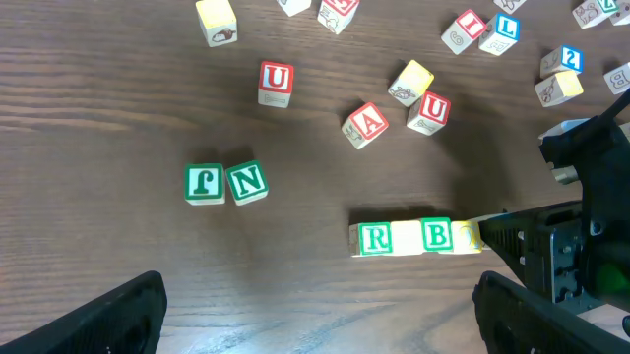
Moving the green cube located at (204, 181) over to the yellow block located at (418, 78) requires a horizontal shift in the frame to the right.
In this shot, the vertical image direction of the yellow block located at (418, 78) with respect to the green cube located at (204, 181) is up.
